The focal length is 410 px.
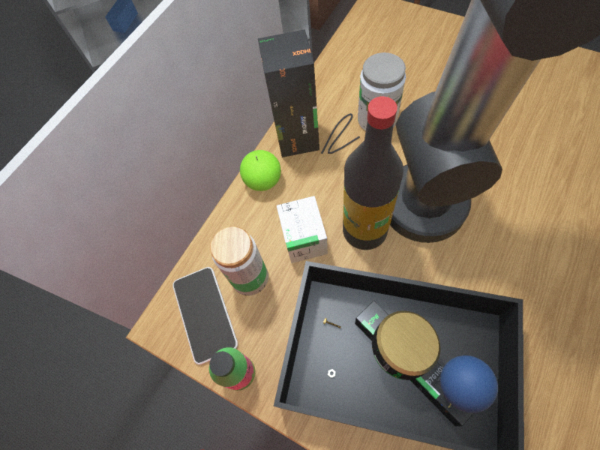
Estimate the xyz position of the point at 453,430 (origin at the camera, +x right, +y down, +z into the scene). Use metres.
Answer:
(0.208, 0.278, 0.559)

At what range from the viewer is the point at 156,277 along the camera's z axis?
45.17 inches

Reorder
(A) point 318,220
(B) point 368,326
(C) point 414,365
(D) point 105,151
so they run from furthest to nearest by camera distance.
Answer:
(D) point 105,151
(A) point 318,220
(B) point 368,326
(C) point 414,365

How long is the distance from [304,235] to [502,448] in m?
0.384

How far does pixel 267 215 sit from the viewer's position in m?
0.728

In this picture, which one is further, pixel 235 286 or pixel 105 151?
pixel 105 151

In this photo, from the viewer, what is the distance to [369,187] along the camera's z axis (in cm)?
51.3

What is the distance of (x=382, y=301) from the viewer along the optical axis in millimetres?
642

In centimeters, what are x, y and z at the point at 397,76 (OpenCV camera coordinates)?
(15.9, -24.2, 67.0)

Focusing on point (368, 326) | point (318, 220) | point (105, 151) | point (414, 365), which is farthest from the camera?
point (105, 151)

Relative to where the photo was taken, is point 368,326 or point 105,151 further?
point 105,151

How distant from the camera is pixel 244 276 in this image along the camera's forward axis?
22.89 inches

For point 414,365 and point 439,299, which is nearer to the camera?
point 414,365

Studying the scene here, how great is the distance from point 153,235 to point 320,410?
66.3 centimetres

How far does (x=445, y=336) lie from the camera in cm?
61.2

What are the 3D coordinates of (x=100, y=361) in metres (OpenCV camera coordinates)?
(-0.742, 0.510, 1.536)

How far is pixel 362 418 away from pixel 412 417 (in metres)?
0.068

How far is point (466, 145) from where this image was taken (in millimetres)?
491

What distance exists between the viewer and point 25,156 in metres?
0.658

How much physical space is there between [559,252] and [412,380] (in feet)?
1.050

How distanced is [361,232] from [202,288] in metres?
0.271

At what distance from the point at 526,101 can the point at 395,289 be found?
0.476 meters

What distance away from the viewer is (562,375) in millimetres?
580
